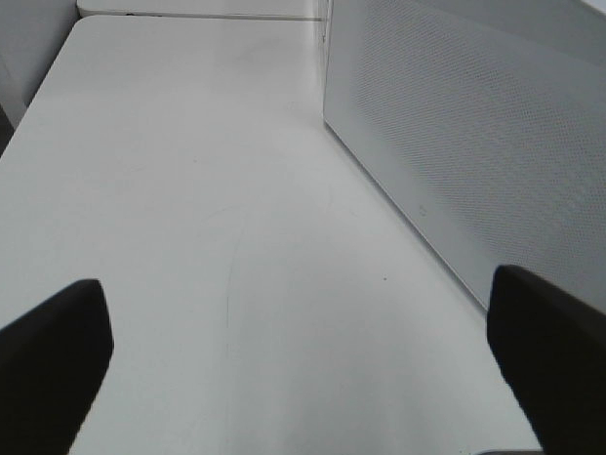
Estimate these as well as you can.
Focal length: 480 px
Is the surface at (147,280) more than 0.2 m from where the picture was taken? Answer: Yes
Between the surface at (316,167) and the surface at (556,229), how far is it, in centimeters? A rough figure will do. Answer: 25 cm
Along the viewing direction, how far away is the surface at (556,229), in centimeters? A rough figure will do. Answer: 31 cm
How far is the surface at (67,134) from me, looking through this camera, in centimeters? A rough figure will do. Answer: 52 cm
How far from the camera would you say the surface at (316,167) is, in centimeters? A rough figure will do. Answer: 50 cm
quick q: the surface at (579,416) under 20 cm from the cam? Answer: Yes
